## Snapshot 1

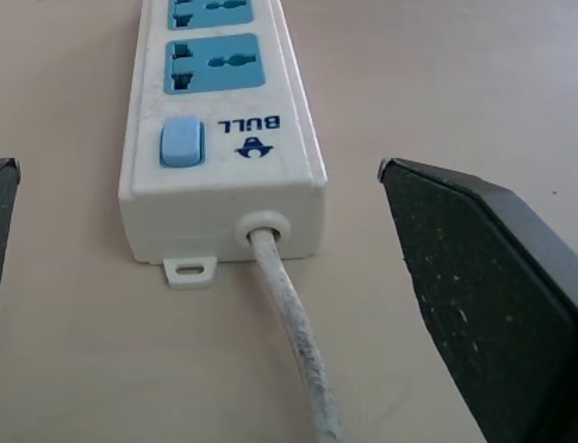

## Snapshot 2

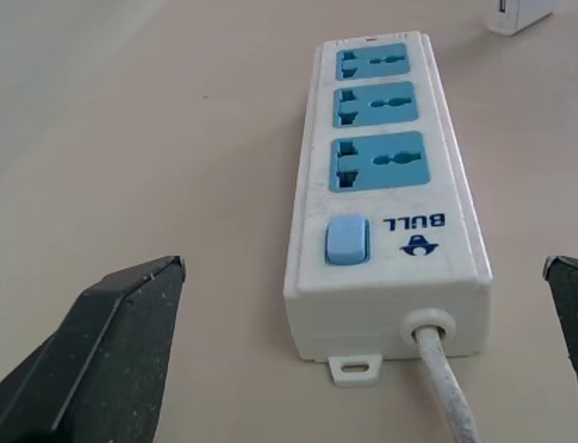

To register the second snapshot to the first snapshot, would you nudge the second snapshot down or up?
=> up
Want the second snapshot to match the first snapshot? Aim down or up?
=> down
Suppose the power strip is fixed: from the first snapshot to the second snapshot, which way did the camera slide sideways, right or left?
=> left
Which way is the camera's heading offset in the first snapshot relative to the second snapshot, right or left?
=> right
